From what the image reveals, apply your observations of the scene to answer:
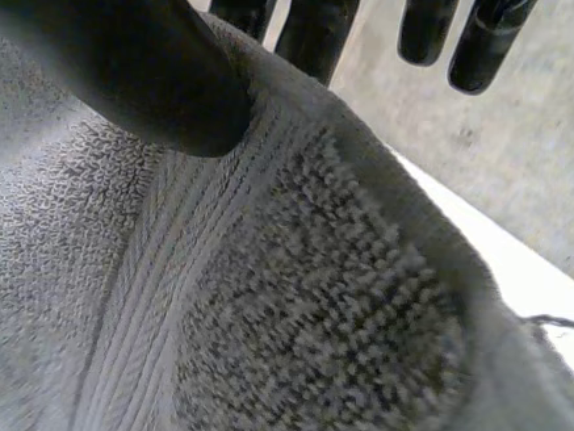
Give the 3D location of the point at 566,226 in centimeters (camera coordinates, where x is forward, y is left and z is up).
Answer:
(64.7, -34.3, -1.3)

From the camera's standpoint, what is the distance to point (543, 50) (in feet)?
1.997

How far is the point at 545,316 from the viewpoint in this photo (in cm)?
56.4

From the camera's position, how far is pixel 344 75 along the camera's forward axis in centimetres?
74.9

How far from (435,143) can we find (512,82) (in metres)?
0.122

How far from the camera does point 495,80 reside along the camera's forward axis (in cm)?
64.4

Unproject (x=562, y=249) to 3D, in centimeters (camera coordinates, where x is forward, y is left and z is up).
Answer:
(65.5, -34.2, -4.1)

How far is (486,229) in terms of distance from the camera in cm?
66.8

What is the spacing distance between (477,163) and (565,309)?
0.673 feet

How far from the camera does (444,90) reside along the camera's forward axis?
68.0 cm

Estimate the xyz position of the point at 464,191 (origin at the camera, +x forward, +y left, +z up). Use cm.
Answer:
(70.1, -23.7, 3.3)

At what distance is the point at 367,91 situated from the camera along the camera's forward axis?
0.738 metres

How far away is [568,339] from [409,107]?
347 mm

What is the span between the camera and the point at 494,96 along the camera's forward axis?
0.650m

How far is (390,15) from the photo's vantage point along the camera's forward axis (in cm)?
69.1
